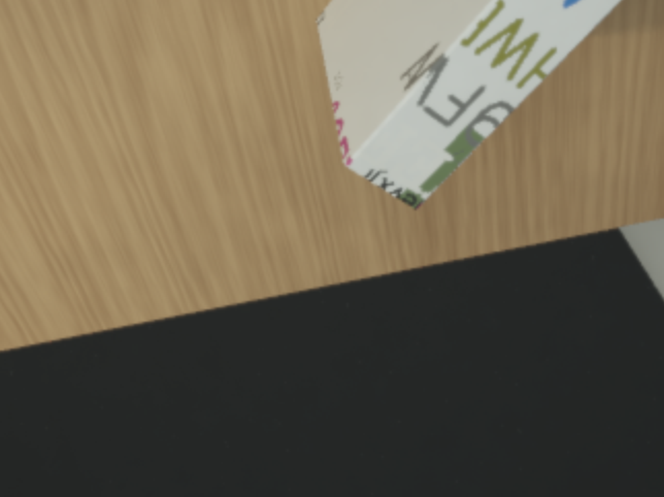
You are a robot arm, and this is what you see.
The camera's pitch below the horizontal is 51 degrees.
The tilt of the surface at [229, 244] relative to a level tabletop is 0 degrees.
